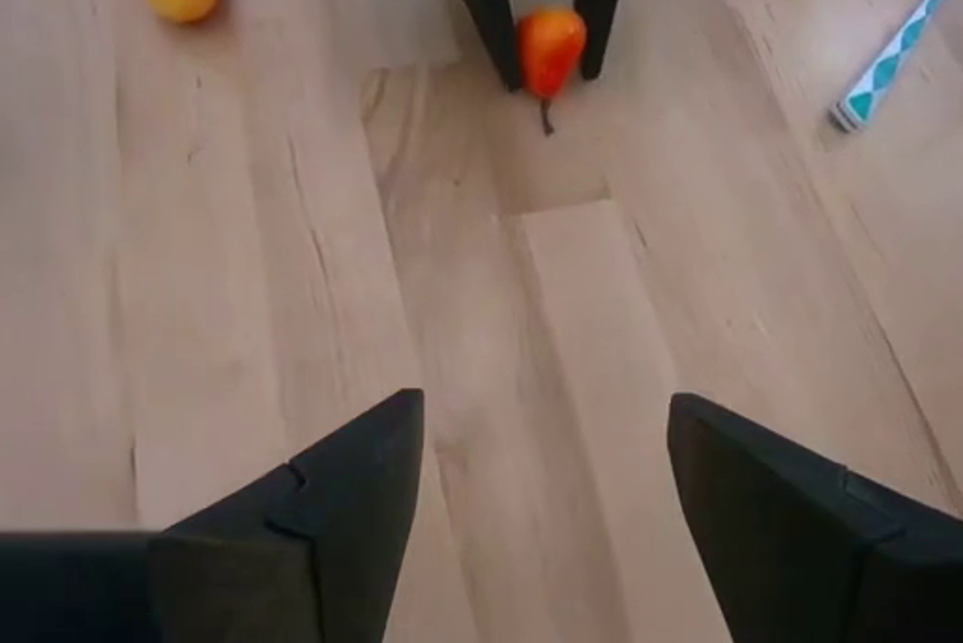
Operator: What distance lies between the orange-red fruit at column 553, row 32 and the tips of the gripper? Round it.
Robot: Around 0.18 meters to the orange-red fruit at column 553, row 32.
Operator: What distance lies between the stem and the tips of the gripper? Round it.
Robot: Around 0.18 meters to the stem.
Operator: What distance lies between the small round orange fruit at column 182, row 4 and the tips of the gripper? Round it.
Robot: Around 0.23 meters to the small round orange fruit at column 182, row 4.
